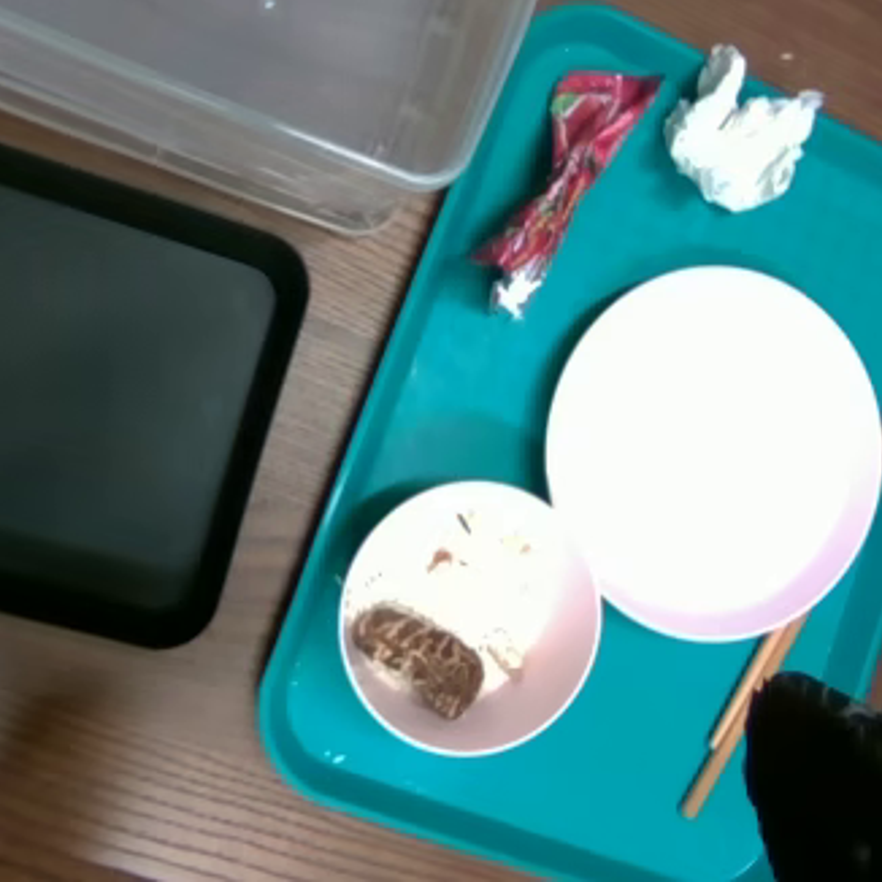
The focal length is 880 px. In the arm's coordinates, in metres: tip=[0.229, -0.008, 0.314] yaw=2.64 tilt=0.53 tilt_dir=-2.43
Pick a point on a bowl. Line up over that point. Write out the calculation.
Bowl: pixel (550, 615)
Going straight down, the gripper lands at: (192, 492)
Offset right in the picture ~ 0.165 m
Offset up in the picture ~ -0.057 m
Picture right, in the arm's axes = (cos(yaw), sin(yaw)) = (cos(2.64), sin(2.64)) = (-0.877, 0.481)
Picture up, in the arm's axes = (-sin(yaw), cos(yaw)) = (-0.481, -0.877)
Move = offset right * picture right + offset up * picture up = 0.165 * (-0.877, 0.481) + (-0.057) * (-0.481, -0.877) = (-0.117, 0.129) m
Goal = tip + move = (0.229, -0.008) + (-0.117, 0.129) = (0.112, 0.121) m
Length of the move = sqrt((-0.117)**2 + 0.129**2) = 0.174 m
Lined up before the move (within 0.02 m)? 0.174 >= 0.02, so no
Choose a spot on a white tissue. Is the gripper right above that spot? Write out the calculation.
White tissue: pixel (737, 142)
Going straight down, the gripper lands at: (192, 492)
Offset right in the picture ~ 0.259 m
Offset up in the picture ~ 0.172 m
Picture right, in the arm's axes = (cos(yaw), sin(yaw)) = (cos(2.64), sin(2.64)) = (-0.877, 0.481)
Picture up, in the arm's axes = (-sin(yaw), cos(yaw)) = (-0.481, -0.877)
Move = offset right * picture right + offset up * picture up = 0.259 * (-0.877, 0.481) + 0.172 * (-0.481, -0.877) = (-0.310, -0.026) m
Goal = tip + move = (0.229, -0.008) + (-0.310, -0.026) = (-0.081, -0.034) m
Length of the move = sqrt((-0.310)**2 + (-0.026)**2) = 0.311 m
Lined up (within 0.02 m)? 0.311 >= 0.02, so no
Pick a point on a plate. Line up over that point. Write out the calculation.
Plate: pixel (712, 426)
Going straight down, the gripper lands at: (192, 492)
Offset right in the picture ~ 0.265 m
Offset up in the picture ~ 0.032 m
Picture right, in the arm's axes = (cos(yaw), sin(yaw)) = (cos(2.64), sin(2.64)) = (-0.877, 0.481)
Picture up, in the arm's axes = (-sin(yaw), cos(yaw)) = (-0.481, -0.877)
Move = offset right * picture right + offset up * picture up = 0.265 * (-0.877, 0.481) + 0.032 * (-0.481, -0.877) = (-0.248, 0.099) m
Goal = tip + move = (0.229, -0.008) + (-0.248, 0.099) = (-0.019, 0.091) m
Length of the move = sqrt((-0.248)**2 + 0.099**2) = 0.267 m
Lined up before the move (within 0.02 m)? 0.267 >= 0.02, so no
